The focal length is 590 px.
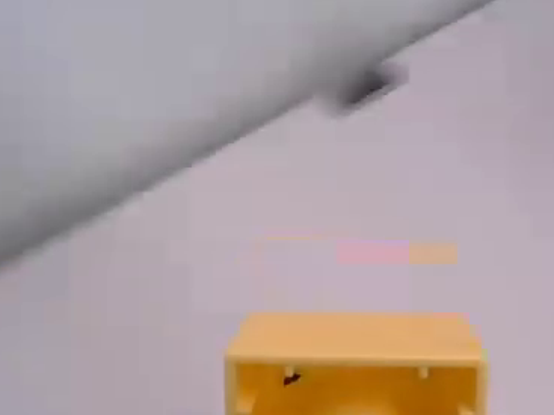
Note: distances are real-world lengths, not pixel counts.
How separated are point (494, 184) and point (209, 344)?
9.01 inches

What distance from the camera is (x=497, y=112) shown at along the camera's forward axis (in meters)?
0.47

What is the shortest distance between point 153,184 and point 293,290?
139 millimetres

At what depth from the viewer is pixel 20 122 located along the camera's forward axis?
351 mm

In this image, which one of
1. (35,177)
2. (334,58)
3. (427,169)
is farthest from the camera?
(334,58)

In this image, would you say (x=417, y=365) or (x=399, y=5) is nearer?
(x=417, y=365)

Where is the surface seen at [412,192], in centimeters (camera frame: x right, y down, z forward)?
(9.6, -1.1, 41.3)

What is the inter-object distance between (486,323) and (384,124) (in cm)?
18.8

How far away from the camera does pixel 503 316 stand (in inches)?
13.41

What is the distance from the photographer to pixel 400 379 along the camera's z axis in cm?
7.9

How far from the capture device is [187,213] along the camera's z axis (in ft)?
1.35

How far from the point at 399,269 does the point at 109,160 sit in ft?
0.66

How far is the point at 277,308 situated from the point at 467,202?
0.509ft

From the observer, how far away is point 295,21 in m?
0.44

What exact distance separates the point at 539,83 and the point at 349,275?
25.8 centimetres

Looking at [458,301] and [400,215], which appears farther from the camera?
[400,215]

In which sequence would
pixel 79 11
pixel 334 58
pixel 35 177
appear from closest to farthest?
pixel 79 11
pixel 35 177
pixel 334 58

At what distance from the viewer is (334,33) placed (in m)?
0.48

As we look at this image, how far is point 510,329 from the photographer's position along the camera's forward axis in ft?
1.09

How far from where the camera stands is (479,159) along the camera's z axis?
43.1 cm

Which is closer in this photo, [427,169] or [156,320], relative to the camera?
[156,320]

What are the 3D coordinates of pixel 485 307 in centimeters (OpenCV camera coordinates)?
(12.8, 6.1, 34.6)

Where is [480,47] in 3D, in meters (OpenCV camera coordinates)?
(0.182, -0.143, 0.524)
